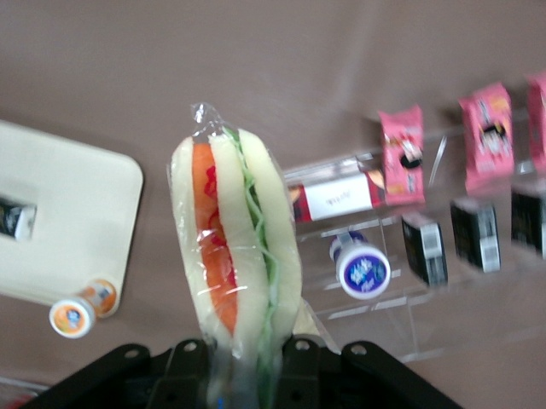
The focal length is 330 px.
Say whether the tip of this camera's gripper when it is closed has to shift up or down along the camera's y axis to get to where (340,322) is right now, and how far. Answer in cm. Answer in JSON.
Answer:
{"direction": "down", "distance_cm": 13.9}

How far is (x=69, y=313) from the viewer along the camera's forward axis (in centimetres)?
44.9

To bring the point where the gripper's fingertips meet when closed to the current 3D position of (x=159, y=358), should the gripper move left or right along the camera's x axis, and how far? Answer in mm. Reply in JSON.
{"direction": "left", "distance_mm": 28}

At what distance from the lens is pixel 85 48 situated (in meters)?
0.475

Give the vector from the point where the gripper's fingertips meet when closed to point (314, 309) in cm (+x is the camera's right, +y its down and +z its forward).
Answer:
(7.1, 11.7, 37.7)

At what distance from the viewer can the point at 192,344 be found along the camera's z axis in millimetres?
112

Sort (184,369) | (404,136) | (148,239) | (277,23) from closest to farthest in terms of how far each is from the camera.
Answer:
1. (184,369)
2. (404,136)
3. (277,23)
4. (148,239)

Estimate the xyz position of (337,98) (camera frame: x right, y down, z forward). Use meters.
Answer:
(0.089, -0.156, 0.479)

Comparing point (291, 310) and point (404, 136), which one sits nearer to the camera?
point (291, 310)

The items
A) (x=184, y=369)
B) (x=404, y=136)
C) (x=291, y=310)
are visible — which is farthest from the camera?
(x=404, y=136)

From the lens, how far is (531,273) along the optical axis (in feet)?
1.692

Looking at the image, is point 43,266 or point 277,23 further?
point 43,266

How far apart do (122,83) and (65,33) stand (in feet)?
0.346

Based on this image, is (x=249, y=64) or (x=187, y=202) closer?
(x=187, y=202)

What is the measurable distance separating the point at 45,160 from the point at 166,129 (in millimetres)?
196

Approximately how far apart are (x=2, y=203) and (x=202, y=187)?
1.698 feet

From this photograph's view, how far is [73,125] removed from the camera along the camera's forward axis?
492mm

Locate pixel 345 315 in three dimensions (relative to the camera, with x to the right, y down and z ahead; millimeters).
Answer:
(111, 180, 533)

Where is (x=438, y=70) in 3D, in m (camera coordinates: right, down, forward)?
(0.233, -0.195, 0.470)

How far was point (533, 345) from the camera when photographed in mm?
535

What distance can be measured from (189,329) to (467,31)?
620 mm

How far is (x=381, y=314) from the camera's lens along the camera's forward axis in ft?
1.744

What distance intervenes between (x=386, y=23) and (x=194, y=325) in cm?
54.7

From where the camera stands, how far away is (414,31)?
46.3 centimetres

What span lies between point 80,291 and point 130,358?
0.468m

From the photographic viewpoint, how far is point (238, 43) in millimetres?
470

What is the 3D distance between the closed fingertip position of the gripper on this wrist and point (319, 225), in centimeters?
35.0
